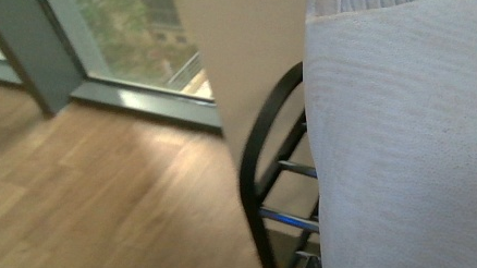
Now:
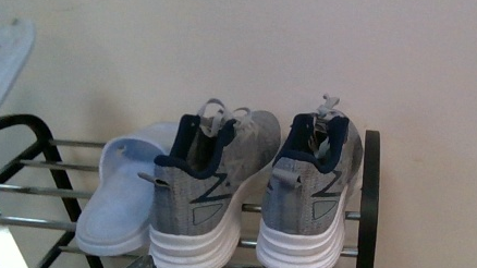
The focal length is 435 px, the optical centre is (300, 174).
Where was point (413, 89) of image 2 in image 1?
out of view
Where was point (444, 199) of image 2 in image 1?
out of view
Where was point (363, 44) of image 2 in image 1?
out of view
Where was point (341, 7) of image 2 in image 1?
out of view
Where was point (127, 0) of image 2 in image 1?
out of view
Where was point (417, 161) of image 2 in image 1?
out of view
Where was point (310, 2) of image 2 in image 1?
out of view
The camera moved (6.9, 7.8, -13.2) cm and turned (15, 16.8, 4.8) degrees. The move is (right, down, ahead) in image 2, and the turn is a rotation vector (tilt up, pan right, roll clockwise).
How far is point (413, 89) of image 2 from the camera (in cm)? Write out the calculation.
Match in image 1: out of view, so can't triangulate
Estimated depth: about 55.1 cm
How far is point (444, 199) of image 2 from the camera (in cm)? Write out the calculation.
Match in image 1: out of view, so can't triangulate
Estimated depth: about 62.8 cm
